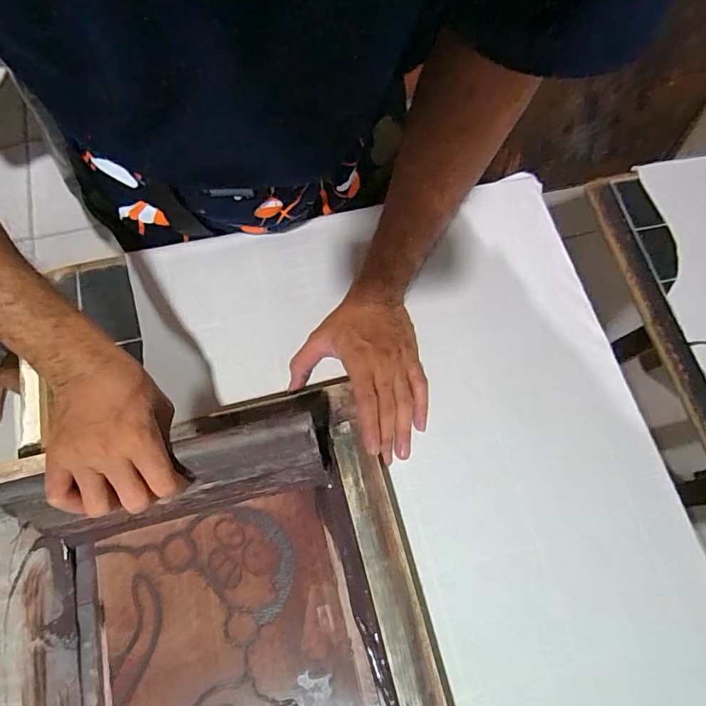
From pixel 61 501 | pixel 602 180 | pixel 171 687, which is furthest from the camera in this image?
pixel 602 180

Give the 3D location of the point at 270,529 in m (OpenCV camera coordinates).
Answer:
(-0.079, 0.168, 0.409)

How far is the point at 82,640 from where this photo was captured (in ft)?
1.193

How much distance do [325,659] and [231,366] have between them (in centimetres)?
29.4

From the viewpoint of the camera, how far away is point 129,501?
30.7cm

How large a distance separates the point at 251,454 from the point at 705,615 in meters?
0.419

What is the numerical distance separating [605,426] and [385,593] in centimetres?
28.0

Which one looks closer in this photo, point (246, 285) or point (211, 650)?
point (211, 650)

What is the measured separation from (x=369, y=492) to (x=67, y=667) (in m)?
0.304

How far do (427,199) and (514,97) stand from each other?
0.091 m

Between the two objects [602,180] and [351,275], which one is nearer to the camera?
[351,275]

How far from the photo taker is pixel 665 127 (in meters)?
1.512

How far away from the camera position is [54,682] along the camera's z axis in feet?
1.149

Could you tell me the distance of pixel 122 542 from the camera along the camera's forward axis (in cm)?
39.9

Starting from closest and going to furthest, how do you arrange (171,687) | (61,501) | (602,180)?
(61,501)
(171,687)
(602,180)

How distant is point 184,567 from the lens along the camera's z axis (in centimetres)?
39.3

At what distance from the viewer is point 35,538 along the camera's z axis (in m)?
0.397

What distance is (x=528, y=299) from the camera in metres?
0.524

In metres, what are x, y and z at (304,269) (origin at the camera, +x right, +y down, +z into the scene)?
(-0.058, -0.094, 0.535)

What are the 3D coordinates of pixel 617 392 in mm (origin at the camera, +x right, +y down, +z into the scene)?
(270, 43, 477)

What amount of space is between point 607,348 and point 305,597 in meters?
0.398

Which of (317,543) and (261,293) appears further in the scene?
(261,293)

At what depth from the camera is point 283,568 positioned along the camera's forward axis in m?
0.394
